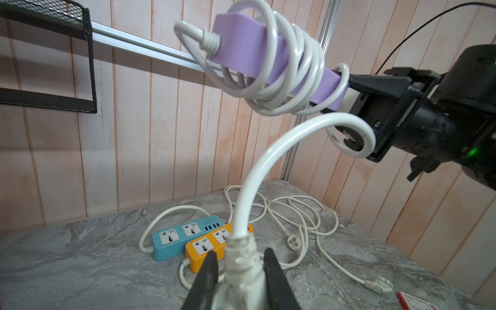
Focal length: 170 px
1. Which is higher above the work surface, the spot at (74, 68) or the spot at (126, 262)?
the spot at (74, 68)
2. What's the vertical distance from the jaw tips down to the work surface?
roughly 24.4 cm
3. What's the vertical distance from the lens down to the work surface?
roughly 32.2 cm
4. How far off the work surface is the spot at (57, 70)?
roughly 29.2 cm
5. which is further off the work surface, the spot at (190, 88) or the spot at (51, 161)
the spot at (190, 88)
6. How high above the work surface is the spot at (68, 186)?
roughly 5.9 cm
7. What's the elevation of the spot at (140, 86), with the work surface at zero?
roughly 29.0 cm
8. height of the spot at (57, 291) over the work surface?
roughly 0.0 cm
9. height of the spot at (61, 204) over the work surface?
roughly 2.0 cm
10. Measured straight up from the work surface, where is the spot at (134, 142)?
roughly 15.8 cm
